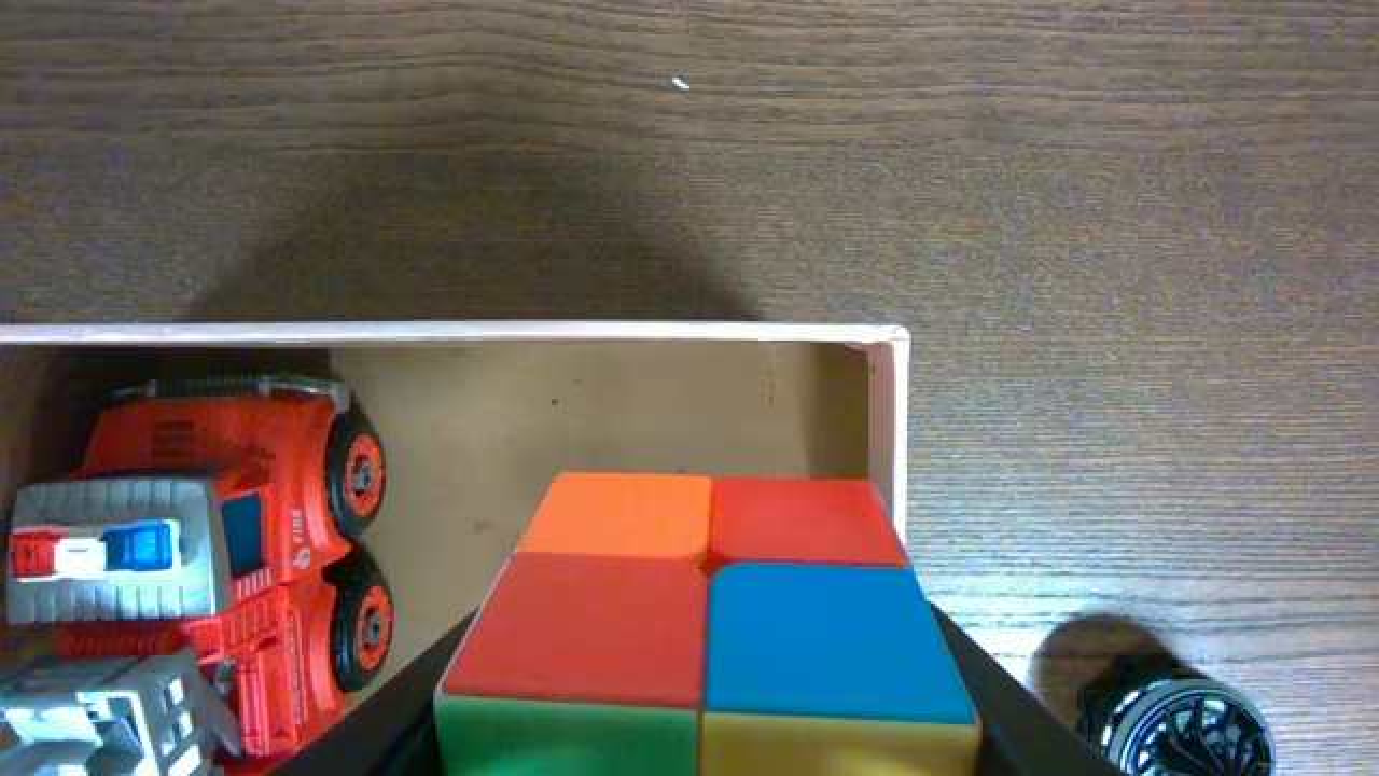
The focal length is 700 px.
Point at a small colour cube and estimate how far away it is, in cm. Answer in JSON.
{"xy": [791, 520], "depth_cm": 9.6}
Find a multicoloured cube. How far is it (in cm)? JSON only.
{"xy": [705, 639], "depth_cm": 7.4}
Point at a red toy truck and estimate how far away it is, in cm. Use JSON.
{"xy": [179, 550], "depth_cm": 14.2}
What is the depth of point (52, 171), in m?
0.20
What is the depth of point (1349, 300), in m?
0.23
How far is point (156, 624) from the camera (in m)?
0.15
